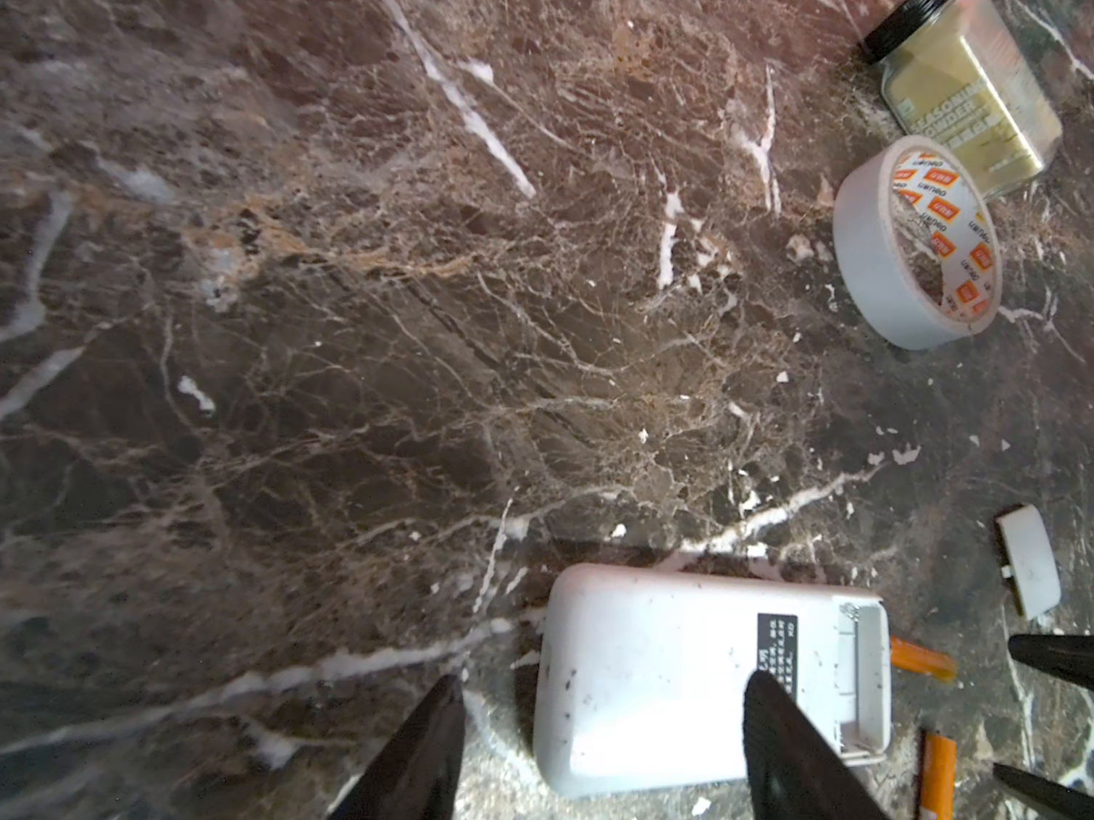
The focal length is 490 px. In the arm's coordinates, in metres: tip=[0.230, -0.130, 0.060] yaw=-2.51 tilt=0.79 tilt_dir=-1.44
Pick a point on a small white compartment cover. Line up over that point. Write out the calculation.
Small white compartment cover: at (1030, 561)
Going straight down, the gripper lands at: (516, 646)
Gap right in the image ≈ 0.266 m
Gap up in the image ≈ 0.015 m
Image right, in the arm's axes = (cos(yaw), sin(yaw)) = (cos(-2.51), sin(-2.51)) = (-0.807, -0.590)
Image up, in the arm's axes = (-sin(yaw), cos(yaw)) = (0.590, -0.807)
Move = gap right × image right + gap up × image up = 0.266 × (-0.807, -0.590) + 0.015 × (0.590, -0.807) = (-0.206, -0.169) m
Goal = tip + move = (0.230, -0.130) + (-0.206, -0.169) = (0.024, -0.299) m
Distance to move = √((-0.206)² + (-0.169)²) = 0.266 m
Already lined up (within 0.02 m)? 0.266 ≥ 0.02, so no
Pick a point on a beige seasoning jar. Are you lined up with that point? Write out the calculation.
Beige seasoning jar: at (974, 98)
Going straight down, the gripper lands at: (516, 646)
Gap right in the image ≈ 0.212 m
Gap up in the image ≈ 0.223 m
Image right, in the arm's axes = (cos(yaw), sin(yaw)) = (cos(-2.51), sin(-2.51)) = (-0.807, -0.590)
Image up, in the arm's axes = (-sin(yaw), cos(yaw)) = (0.590, -0.807)
Move = gap right × image right + gap up × image up = 0.212 × (-0.807, -0.590) + 0.223 × (0.590, -0.807) = (-0.040, -0.305) m
Goal = tip + move = (0.230, -0.130) + (-0.040, -0.305) = (0.190, -0.435) m
Distance to move = √((-0.040)² + (-0.305)²) = 0.308 m
Lined up (within 0.02 m)? 0.308 ≥ 0.02, so no
